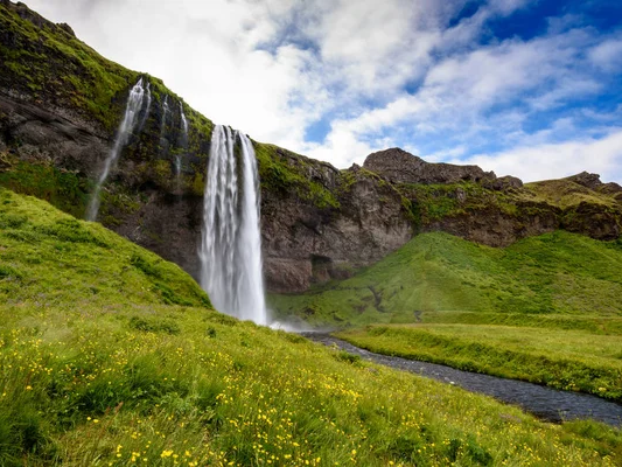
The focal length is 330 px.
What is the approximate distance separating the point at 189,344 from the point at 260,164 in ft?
228

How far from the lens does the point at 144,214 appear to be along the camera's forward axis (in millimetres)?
56550

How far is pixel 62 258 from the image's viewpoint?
23140 millimetres

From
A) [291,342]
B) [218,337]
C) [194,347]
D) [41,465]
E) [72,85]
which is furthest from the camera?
[72,85]

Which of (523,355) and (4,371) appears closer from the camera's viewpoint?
(4,371)

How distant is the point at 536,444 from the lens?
9.68m

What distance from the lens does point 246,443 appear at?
4.55 m

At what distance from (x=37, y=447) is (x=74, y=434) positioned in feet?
1.11

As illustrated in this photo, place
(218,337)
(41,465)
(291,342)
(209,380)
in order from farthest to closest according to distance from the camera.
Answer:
1. (291,342)
2. (218,337)
3. (209,380)
4. (41,465)

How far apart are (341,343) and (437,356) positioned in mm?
16080

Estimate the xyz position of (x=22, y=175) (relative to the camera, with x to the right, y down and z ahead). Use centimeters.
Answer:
(-3640, -729, 4084)

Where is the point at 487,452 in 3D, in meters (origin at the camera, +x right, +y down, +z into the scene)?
(3.80, 4.75, 7.38)

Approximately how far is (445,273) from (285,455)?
8357 cm

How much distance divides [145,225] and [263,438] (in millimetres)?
59803

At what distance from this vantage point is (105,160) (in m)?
51.0

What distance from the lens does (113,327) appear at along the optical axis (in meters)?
11.7

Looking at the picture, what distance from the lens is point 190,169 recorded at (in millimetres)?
61340

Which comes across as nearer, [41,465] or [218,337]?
[41,465]

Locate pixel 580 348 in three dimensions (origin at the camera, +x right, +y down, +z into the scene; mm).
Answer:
(24560, 10503, 31401)

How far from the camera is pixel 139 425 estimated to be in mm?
4168

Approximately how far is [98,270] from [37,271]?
4.17m

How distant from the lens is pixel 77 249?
25.8 meters

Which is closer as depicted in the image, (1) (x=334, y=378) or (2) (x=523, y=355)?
(1) (x=334, y=378)
